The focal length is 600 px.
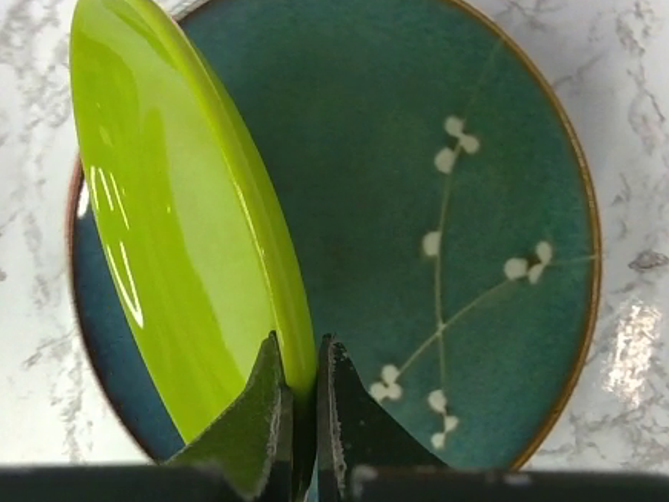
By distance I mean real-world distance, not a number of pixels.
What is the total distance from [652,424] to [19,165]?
34.2cm

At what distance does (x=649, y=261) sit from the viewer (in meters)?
0.226

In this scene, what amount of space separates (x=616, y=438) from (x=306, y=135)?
0.169m

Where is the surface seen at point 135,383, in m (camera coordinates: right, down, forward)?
(-0.087, 0.058, 0.258)

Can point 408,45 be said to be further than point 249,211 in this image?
Yes

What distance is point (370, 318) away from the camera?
0.769 feet

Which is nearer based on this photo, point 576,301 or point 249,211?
point 249,211

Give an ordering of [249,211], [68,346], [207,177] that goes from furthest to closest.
[68,346]
[207,177]
[249,211]

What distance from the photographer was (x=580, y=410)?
0.236 m

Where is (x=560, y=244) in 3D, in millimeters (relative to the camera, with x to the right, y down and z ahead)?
(71, -2, 192)

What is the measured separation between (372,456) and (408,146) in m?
0.160

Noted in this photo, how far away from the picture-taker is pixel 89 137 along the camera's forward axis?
207 mm

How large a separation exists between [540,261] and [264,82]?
12.5cm

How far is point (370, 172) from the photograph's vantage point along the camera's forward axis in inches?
9.12

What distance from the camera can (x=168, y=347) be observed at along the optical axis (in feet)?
0.698

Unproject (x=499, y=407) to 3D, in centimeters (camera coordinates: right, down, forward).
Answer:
(5.6, 5.3, 20.2)

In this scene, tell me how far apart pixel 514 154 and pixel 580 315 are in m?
0.056

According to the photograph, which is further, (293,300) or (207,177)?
(207,177)

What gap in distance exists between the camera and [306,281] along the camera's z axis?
0.804 feet

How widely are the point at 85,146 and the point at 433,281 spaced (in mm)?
134

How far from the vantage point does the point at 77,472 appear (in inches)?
1.34

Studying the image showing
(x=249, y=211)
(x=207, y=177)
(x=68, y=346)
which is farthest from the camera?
(x=68, y=346)

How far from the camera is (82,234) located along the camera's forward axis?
26.1 cm
